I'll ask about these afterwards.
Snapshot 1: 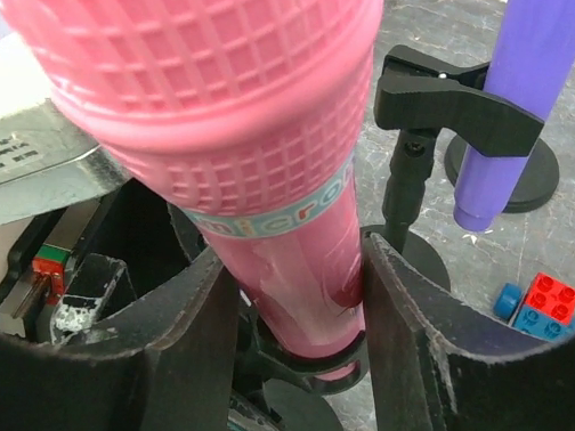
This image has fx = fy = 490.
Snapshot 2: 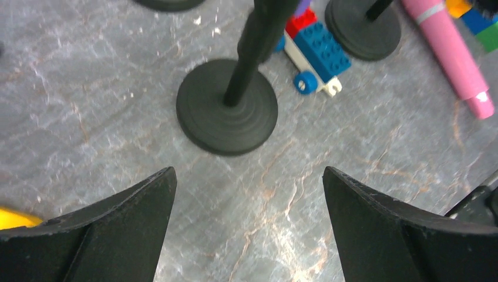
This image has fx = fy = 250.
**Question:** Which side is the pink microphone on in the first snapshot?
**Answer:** Left

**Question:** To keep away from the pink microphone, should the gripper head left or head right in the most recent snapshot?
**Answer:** Left

